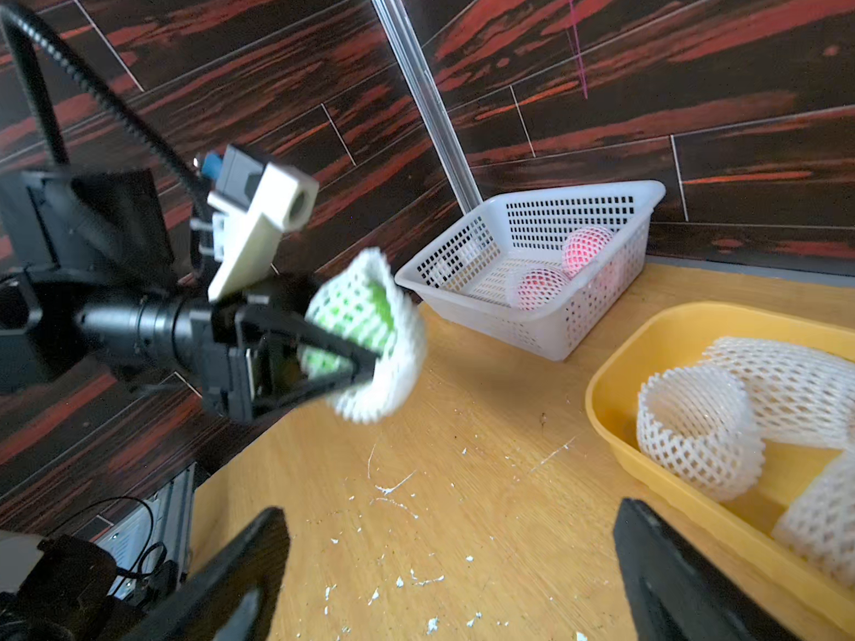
Sideways distance, fingertips to the yellow tray located at <791, 470>?
0.24 m to the right.

What's the distance from my viewpoint to the yellow tray located at <791, 470>?
0.26 m.

